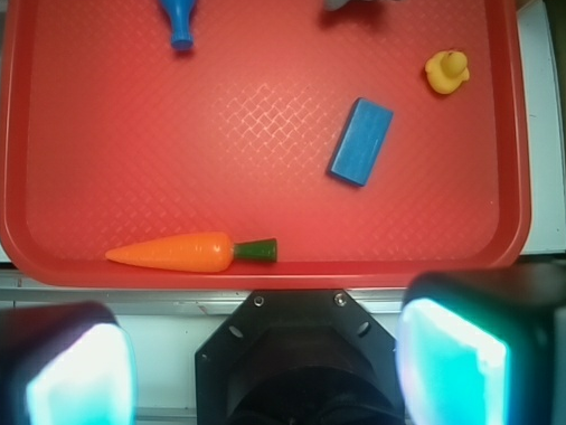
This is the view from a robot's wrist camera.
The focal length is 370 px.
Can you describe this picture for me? A camera above a robot's gripper looks down at a red tray holding a few small toys and objects, with the dark gripper and its glowing bluish fingertips along the bottom edge.
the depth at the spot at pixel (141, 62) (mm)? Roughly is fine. 282
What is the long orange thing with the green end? A toy carrot
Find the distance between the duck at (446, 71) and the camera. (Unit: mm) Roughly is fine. 282
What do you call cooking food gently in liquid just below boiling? Simmering
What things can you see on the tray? There's a toy carrot, a blue block, a yellow toy duck, a blue bottle-shaped object and part of a grey object.
